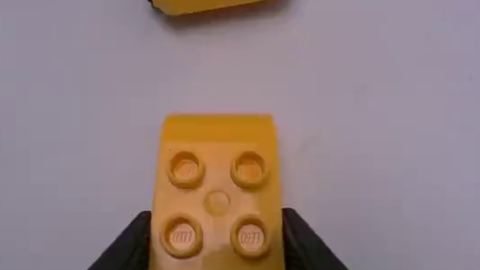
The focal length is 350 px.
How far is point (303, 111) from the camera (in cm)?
12.3
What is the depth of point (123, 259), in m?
0.066
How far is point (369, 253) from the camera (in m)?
0.100
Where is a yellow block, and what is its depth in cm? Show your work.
Pixel: (217, 256)
Edges: (152, 213), (280, 213)
Size in pixels = 280 - 152 = 128 px
Actual size ≈ 3.1 cm
Distance = focal length × actual size / size in pixels = 350 × 3.1 / 128 = 8.5 cm
